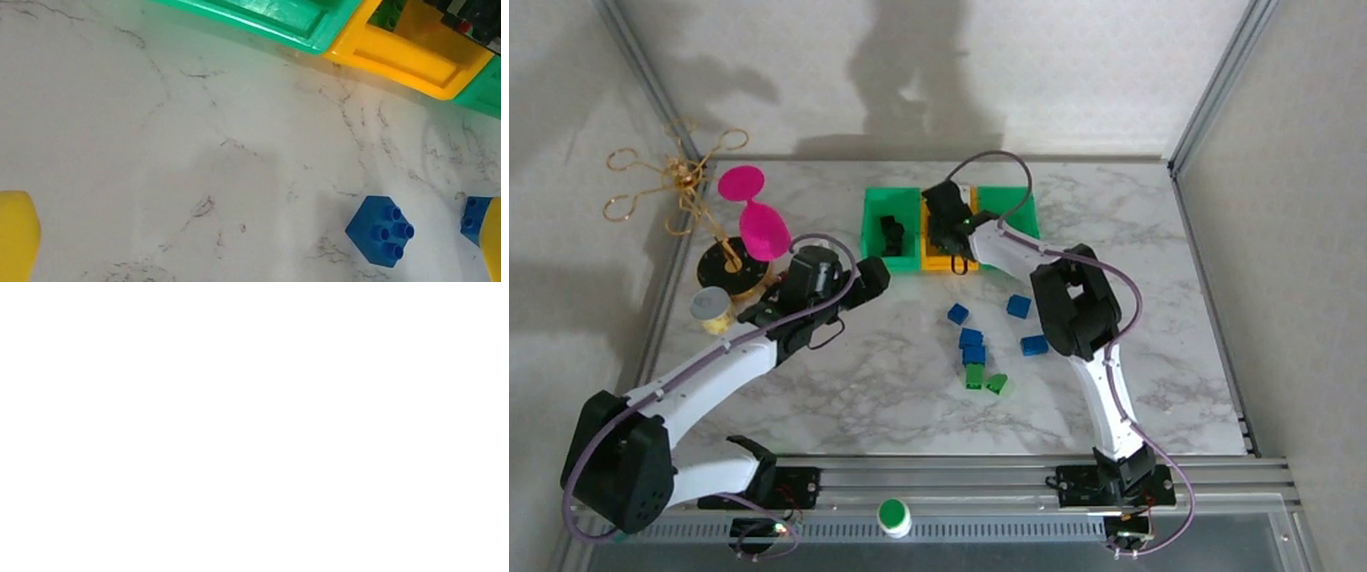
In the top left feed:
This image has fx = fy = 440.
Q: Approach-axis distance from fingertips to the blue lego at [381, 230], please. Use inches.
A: Along the gripper's pointing direction, the blue lego at [381, 230] lies ahead of the fingertips by 5 inches.
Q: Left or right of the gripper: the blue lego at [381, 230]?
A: Compared with the jaws, the blue lego at [381, 230] is off to the right.
